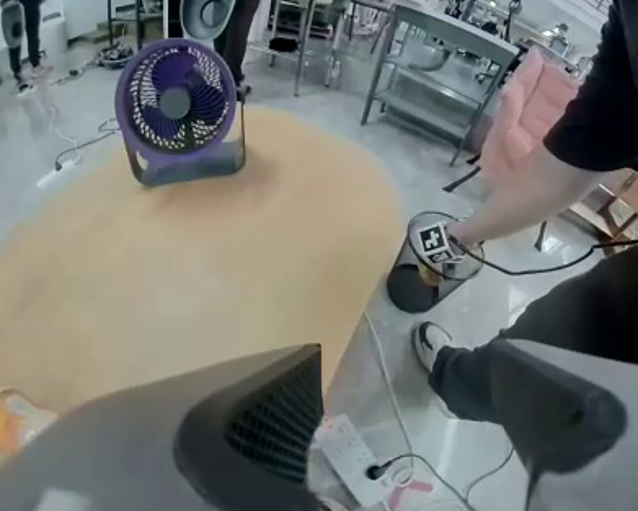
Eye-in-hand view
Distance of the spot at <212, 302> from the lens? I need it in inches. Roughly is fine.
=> Maybe 10 in.
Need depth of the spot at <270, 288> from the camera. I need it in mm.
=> That's 277 mm.
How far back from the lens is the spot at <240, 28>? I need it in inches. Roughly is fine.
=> It's roughly 44 in from the lens.
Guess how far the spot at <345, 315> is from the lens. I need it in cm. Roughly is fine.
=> Its depth is about 26 cm.
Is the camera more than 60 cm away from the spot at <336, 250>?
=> no
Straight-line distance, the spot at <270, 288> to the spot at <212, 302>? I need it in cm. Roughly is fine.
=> Around 6 cm, point to point.
